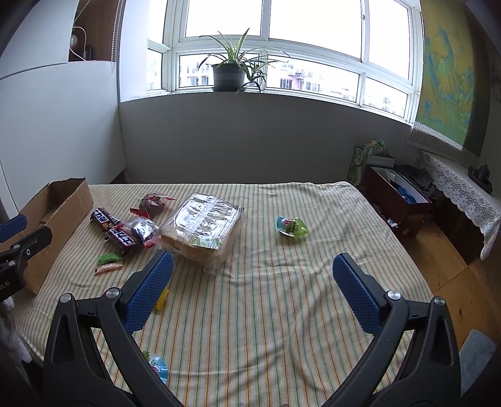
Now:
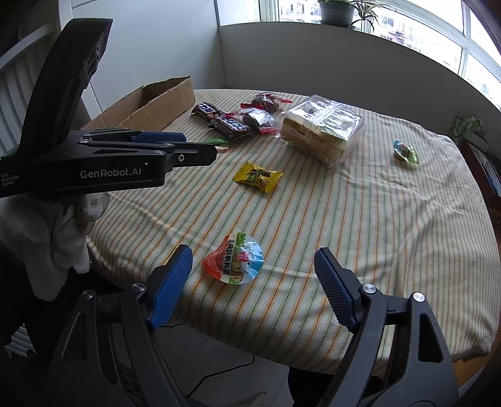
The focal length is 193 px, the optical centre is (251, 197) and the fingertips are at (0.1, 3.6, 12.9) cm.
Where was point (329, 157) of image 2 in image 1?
[207, 265]
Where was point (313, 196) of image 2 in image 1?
[199, 305]
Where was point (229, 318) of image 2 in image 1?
out of view
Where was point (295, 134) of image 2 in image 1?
[172, 250]
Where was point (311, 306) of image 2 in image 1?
[217, 395]
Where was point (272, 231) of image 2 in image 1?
[170, 343]
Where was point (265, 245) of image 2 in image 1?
[167, 356]
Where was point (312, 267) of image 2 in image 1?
[209, 367]
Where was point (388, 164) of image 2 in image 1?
[273, 247]
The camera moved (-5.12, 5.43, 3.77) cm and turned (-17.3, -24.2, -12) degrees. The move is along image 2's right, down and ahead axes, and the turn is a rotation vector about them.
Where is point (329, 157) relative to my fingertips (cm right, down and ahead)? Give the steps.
Match in image 1: (207, 265)
Lens distortion: too large to triangulate
Depth by eye: about 20.1 cm
Right of the camera: about 8.9 cm
Down from the camera: about -4.5 cm
From the fingertips = (right, down, depth) - fingertips = (8.9, -4.5, 20.1) - (0.1, 3.6, 12.9) = (8.8, -8.1, 7.2) cm
Would the fingertips close on that exact spot? no
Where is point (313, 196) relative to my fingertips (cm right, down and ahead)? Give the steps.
Match in image 1: (199, 305)
Lens distortion: too large to triangulate
Depth by eye: about 18.7 cm
Right of the camera: about 6.3 cm
Down from the camera: about -0.1 cm
From the fingertips = (right, down, depth) - fingertips = (6.3, -0.1, 18.7) - (0.1, 3.6, 12.9) = (6.2, -3.7, 5.8) cm
Would the fingertips close on that exact spot? no
